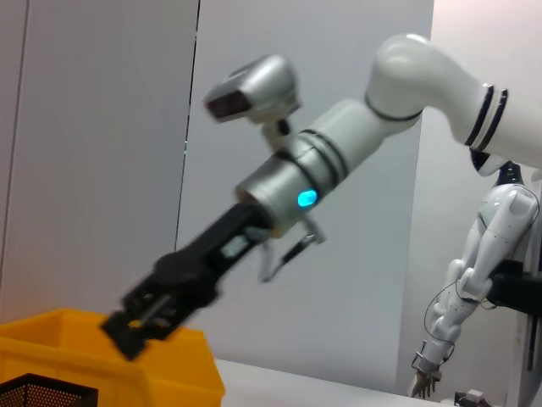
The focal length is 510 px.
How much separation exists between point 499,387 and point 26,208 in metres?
2.371

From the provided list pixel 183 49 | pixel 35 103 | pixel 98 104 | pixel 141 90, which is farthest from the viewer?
pixel 183 49

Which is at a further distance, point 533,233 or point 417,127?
point 533,233

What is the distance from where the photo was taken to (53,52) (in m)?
0.582

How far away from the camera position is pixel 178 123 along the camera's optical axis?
89.4 cm

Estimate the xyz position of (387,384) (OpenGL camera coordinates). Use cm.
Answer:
(20.0, -29.3, -85.1)

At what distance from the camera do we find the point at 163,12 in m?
0.811

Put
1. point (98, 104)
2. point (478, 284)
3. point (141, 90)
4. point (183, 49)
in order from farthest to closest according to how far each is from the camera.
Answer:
point (478, 284) > point (183, 49) > point (141, 90) > point (98, 104)

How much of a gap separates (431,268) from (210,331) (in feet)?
5.900

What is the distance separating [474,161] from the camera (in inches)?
83.53

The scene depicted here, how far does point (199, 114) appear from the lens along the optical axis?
92.5 cm

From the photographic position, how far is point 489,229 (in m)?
1.881

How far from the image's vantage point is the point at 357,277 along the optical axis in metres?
0.866

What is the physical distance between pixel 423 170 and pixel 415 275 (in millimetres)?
508

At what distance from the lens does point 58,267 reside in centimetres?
62.3

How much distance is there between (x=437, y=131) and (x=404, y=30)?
174.0cm

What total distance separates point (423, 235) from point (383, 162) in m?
1.737

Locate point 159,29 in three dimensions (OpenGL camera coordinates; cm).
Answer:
(-16.3, 27.3, -80.4)

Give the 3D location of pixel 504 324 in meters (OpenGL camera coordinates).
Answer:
(1.089, -0.541, -2.371)

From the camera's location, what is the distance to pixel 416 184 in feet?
8.213

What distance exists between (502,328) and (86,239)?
2.207m

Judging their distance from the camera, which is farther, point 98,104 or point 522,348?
point 522,348
